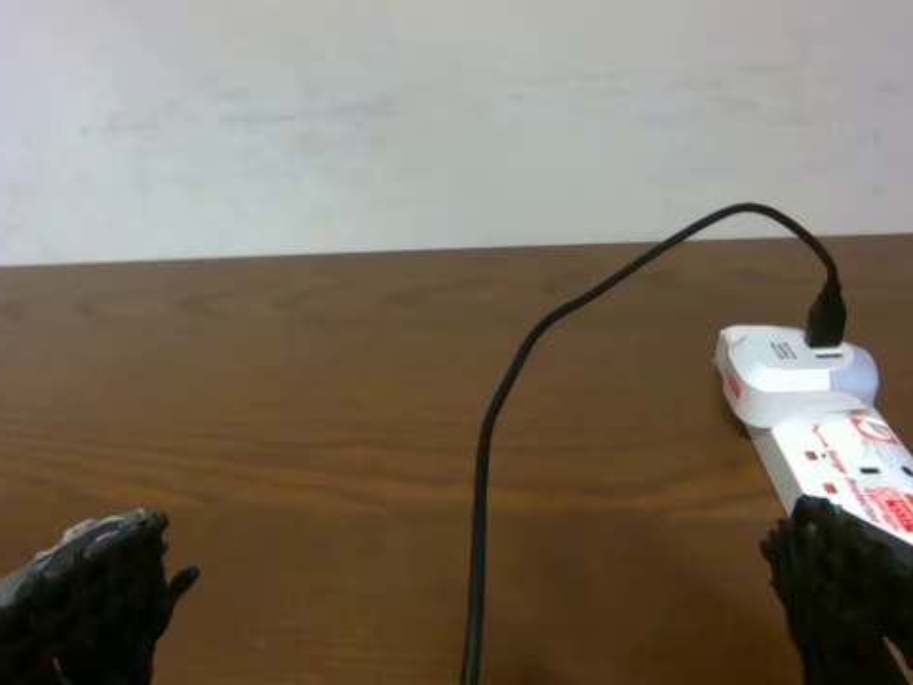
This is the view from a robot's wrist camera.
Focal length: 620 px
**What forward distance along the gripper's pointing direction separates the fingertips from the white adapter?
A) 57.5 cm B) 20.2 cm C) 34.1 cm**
B

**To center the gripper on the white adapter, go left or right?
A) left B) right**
B

